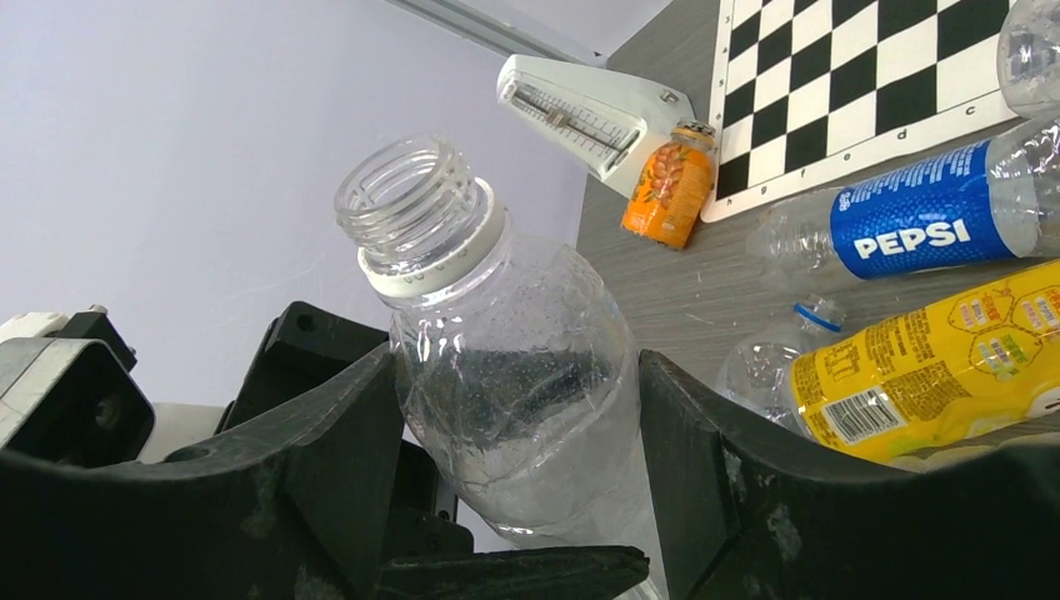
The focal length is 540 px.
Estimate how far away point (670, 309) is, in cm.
51.6
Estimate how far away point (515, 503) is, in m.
0.133
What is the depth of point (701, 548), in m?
0.091
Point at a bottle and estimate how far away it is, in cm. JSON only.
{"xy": [513, 346], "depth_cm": 12.0}
